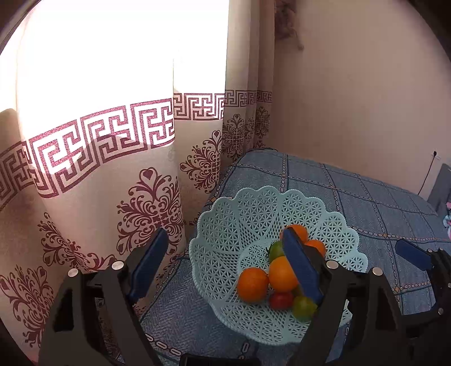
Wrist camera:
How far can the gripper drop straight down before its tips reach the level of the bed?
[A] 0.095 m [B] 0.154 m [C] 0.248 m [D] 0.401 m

A

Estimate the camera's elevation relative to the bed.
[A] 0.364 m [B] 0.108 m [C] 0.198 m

C

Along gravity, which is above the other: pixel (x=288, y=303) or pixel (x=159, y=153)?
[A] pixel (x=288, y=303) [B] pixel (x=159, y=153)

B

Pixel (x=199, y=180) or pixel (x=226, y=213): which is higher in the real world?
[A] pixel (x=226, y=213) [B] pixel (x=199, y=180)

A

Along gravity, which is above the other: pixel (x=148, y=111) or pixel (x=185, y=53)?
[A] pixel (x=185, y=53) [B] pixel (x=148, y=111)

A

